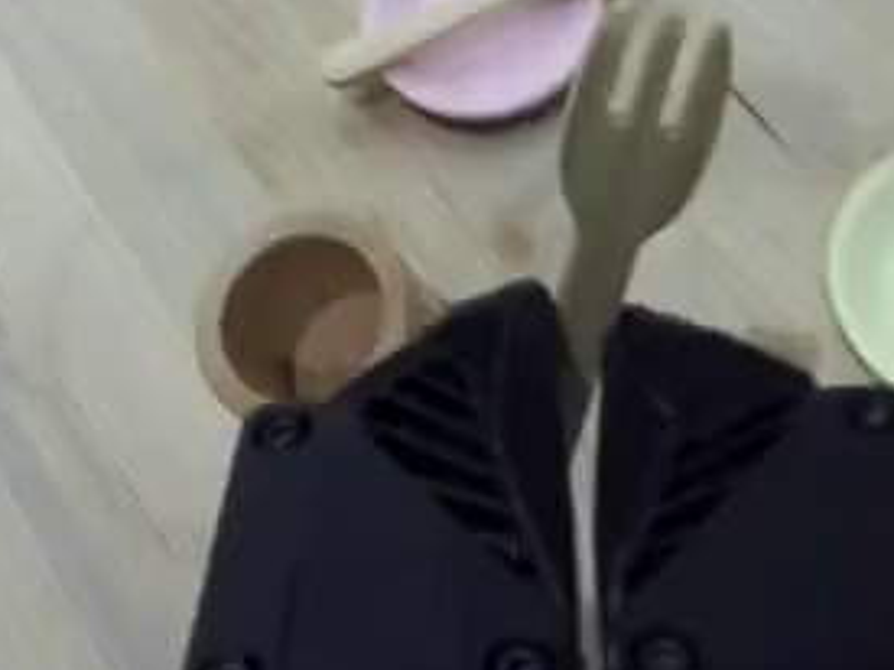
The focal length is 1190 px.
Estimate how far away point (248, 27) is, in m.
0.405
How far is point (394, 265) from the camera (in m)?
0.308
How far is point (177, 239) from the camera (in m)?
0.381
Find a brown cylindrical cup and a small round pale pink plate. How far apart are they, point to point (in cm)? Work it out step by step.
Brown cylindrical cup: pixel (320, 300), depth ≈ 34.2 cm
Small round pale pink plate: pixel (495, 69), depth ≈ 38.0 cm
Difference across the image ≈ 8.6 cm
Depth difference = 38.0 - 34.2 = 3.8 cm
Distance = √(difference across the image² + depth difference²) = √(8.6² + 3.8²) = 9.4 cm
